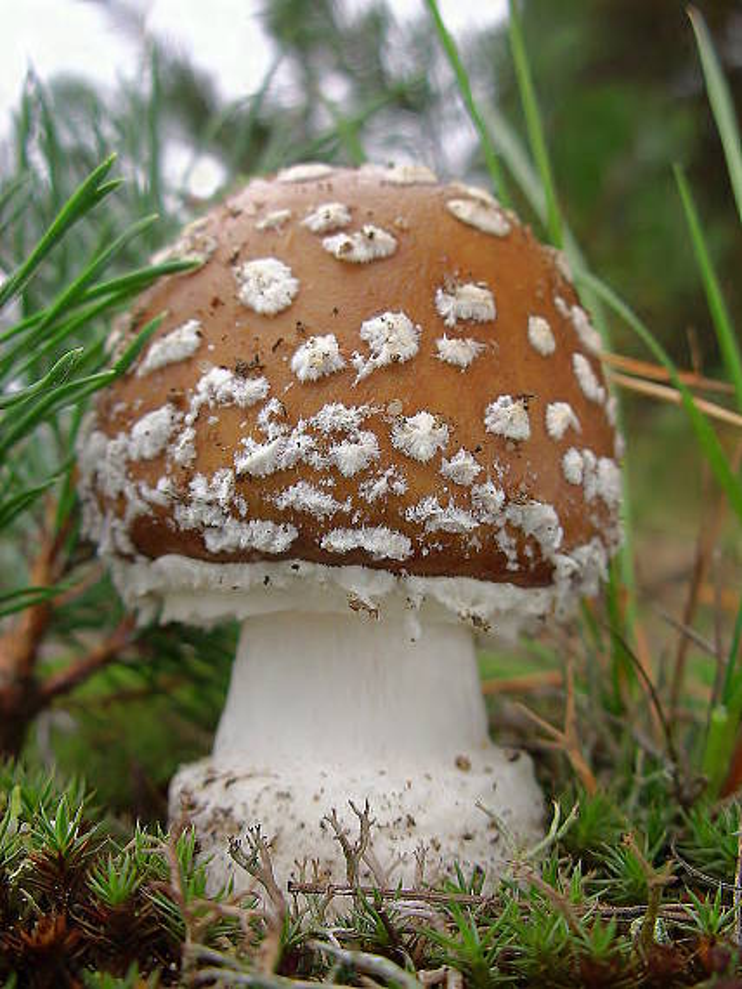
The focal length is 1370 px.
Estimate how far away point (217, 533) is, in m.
0.18
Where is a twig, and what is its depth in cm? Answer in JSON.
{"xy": [387, 894], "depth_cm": 16.1}
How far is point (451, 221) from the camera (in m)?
0.19
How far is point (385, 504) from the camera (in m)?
0.17
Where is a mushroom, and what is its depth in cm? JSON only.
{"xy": [361, 498], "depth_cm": 17.5}
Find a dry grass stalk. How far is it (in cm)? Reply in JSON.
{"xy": [567, 734], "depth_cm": 19.7}
